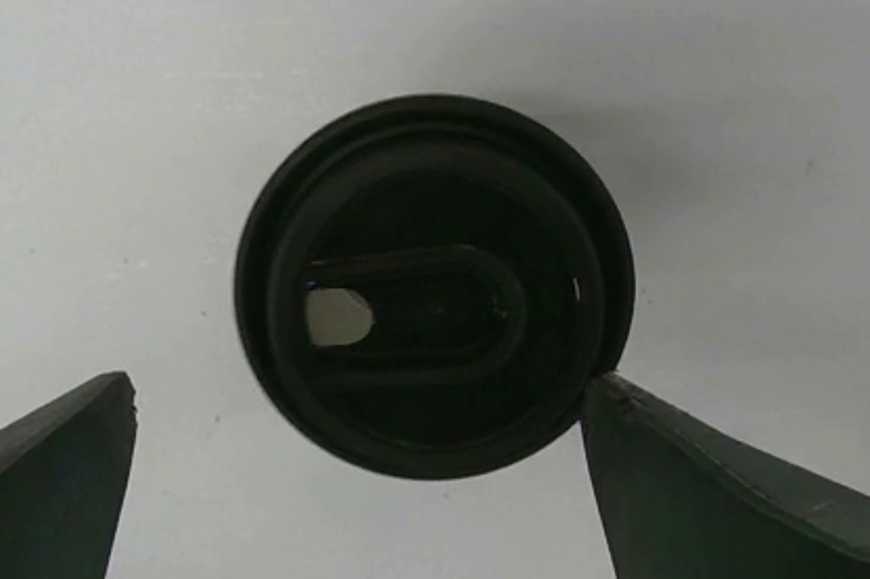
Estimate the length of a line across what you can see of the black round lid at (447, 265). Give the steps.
Real size ≈ 8.6 cm
Edges: (319, 444), (545, 130)
Size in the image = √((545 − 319)² + (444 − 130)²) = 387 px
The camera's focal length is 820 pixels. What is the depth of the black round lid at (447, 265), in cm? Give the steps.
Depth = focal length × real size ÷ size in the image = 820 × 8.6 ÷ 387 = 18.2 cm
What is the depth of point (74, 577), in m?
0.118
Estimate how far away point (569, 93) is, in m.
0.261
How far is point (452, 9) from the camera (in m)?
0.256
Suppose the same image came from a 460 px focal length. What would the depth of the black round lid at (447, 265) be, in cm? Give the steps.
Depth = focal length × real size ÷ size in the image = 460 × 8.6 ÷ 387 = 10.2 cm
